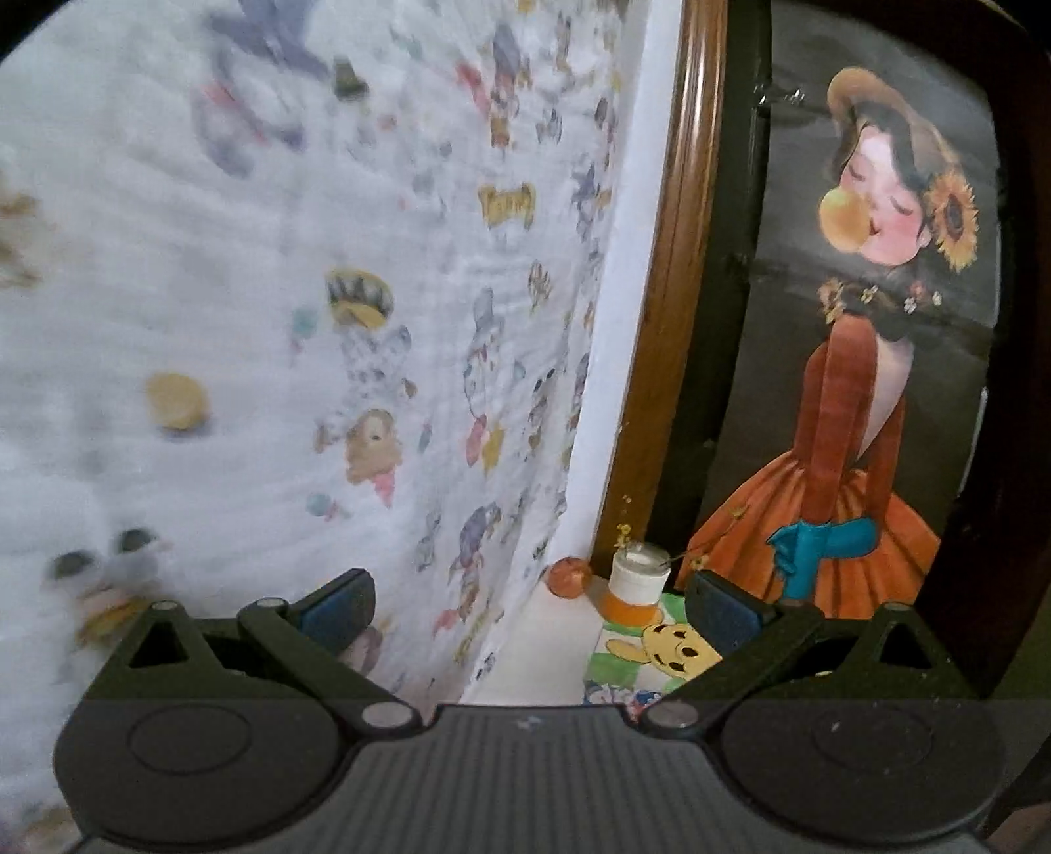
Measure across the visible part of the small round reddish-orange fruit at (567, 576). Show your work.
Actual span ≈ 6.3 cm
Endpoints: (561, 597), (574, 558)
Span in the image = √((574 − 561)² + (597 − 558)²) = 41 px
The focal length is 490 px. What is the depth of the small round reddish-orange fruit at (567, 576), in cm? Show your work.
Distance = focal length × actual span ÷ span in the image = 490 × 6.3 ÷ 41 = 75.3 cm
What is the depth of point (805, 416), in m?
0.83
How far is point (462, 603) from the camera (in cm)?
31.1
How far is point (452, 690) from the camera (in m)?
0.33
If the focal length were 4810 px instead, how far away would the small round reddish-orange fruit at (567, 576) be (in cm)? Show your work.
Distance = focal length × actual span ÷ span in the image = 4810 × 6.3 ÷ 41 = 739.1 cm
